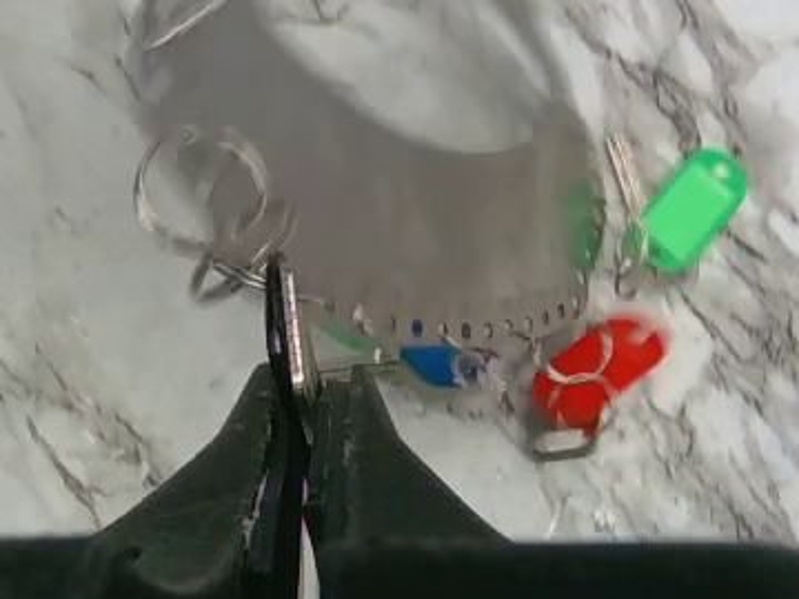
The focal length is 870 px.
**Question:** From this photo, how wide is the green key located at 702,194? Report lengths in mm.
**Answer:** Roughly 22 mm

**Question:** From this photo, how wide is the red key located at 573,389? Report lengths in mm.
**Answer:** Roughly 21 mm

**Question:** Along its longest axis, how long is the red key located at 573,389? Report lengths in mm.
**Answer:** Roughly 42 mm

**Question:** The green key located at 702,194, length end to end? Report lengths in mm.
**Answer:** Roughly 41 mm

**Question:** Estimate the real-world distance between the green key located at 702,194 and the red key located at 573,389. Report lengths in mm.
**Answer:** Roughly 74 mm

